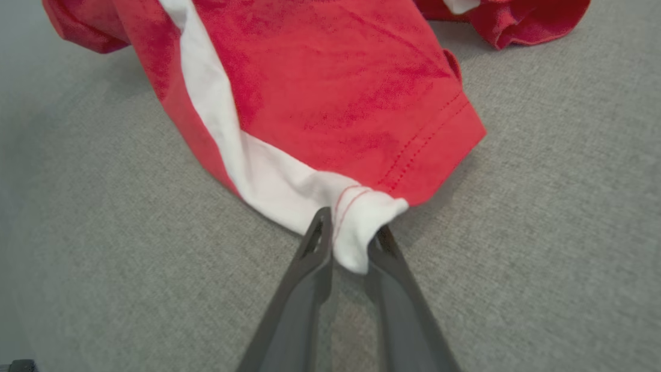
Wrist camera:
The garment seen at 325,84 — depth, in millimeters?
That's 132 millimeters.
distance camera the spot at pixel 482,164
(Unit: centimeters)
Roughly 11.7 centimeters from the viewpoint.
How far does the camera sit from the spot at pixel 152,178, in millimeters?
I'd estimate 152 millimeters.
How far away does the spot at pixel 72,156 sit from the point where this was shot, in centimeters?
That's 18.1 centimeters.
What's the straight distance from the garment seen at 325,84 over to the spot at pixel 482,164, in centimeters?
That's roughly 7.5 centimeters.
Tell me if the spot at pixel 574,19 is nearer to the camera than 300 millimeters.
yep
